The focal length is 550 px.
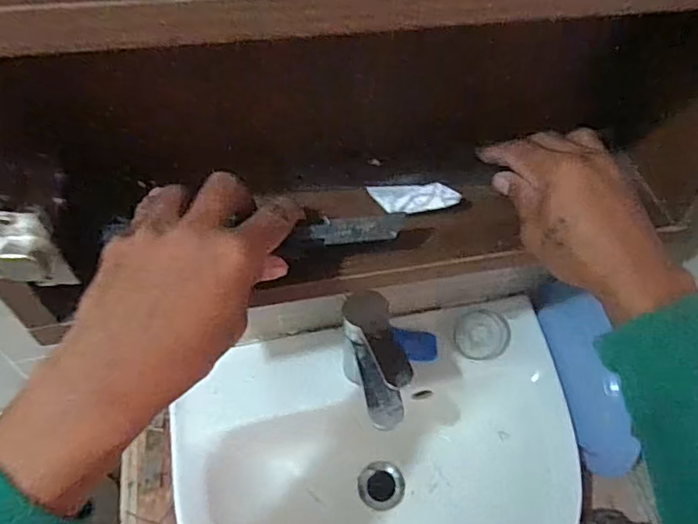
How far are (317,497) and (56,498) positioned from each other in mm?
504

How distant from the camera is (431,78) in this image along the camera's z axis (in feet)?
1.463

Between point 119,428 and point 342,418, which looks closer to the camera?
point 119,428

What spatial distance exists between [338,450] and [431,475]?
0.129 m

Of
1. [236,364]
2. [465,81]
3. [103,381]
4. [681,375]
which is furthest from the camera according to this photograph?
[236,364]

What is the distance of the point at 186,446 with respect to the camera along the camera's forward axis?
25.13 inches

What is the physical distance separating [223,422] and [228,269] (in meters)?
0.421

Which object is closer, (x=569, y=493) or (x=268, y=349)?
(x=569, y=493)

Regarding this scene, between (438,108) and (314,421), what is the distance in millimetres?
458

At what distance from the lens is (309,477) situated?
0.723m

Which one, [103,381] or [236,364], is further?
[236,364]

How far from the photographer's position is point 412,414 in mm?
759

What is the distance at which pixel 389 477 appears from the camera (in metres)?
0.732

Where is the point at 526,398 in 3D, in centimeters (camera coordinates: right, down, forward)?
(23.2, 17.7, 69.7)

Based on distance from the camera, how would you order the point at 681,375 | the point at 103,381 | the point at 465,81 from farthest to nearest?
the point at 465,81 → the point at 681,375 → the point at 103,381

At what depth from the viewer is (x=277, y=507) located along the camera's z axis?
690mm

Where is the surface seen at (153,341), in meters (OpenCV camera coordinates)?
(-0.094, 0.039, 0.279)

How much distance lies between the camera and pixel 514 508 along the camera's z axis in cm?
64.1

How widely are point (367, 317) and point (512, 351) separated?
26.8 centimetres

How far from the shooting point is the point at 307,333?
0.720m

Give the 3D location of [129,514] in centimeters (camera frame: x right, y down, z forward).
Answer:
(-25.7, 30.1, 68.4)

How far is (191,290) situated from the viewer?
289mm

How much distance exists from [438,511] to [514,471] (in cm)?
10.7
